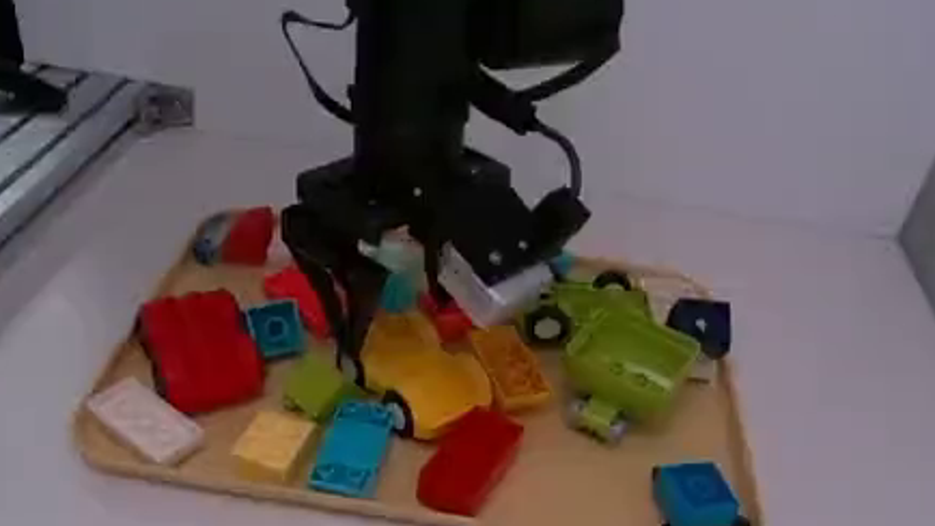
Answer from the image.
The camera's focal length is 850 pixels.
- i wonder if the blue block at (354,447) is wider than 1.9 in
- no
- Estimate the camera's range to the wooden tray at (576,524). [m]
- Around 0.448 m.
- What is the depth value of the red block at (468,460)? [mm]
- Roughly 447 mm.
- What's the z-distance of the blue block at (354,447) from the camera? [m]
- Approximately 0.451 m.
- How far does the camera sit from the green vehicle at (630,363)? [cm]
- The camera is 49.7 cm from the green vehicle at (630,363).
